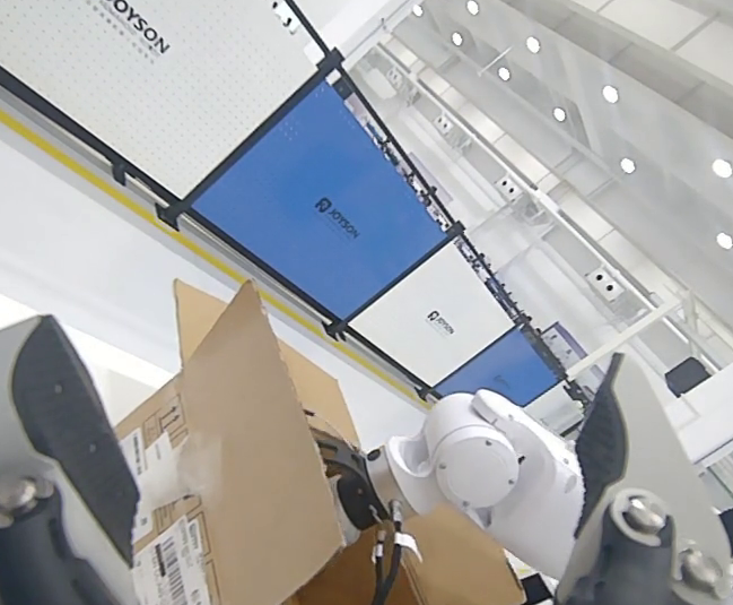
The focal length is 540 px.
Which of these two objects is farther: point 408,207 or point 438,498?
point 408,207

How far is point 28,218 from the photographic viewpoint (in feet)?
5.947

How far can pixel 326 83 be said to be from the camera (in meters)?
2.669

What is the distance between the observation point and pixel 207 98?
249.6 cm

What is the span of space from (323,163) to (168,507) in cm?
272.2

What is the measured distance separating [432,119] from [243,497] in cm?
800.9

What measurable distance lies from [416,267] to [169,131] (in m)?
1.916

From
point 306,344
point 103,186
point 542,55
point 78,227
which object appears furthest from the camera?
point 542,55

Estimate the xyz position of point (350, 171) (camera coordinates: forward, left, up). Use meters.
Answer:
(3.080, 0.087, 0.736)

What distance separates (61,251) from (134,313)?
0.334m

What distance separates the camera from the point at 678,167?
25.261 feet

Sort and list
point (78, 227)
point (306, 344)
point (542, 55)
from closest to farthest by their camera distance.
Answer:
point (78, 227) → point (306, 344) → point (542, 55)

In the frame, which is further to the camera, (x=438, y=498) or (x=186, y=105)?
(x=186, y=105)

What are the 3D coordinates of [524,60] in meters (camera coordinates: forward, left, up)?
(8.354, -2.367, 3.628)

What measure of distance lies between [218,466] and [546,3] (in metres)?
9.222

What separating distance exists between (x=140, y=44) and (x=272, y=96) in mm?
629

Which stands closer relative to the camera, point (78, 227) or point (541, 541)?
point (541, 541)

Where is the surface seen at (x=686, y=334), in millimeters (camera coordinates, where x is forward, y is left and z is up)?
(7707, -4484, -452)

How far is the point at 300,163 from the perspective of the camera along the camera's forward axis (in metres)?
2.916

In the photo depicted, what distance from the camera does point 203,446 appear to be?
1.345 feet

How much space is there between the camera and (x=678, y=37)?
6822 millimetres

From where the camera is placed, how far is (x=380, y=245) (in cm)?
355.7

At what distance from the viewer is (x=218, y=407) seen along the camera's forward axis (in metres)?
0.418
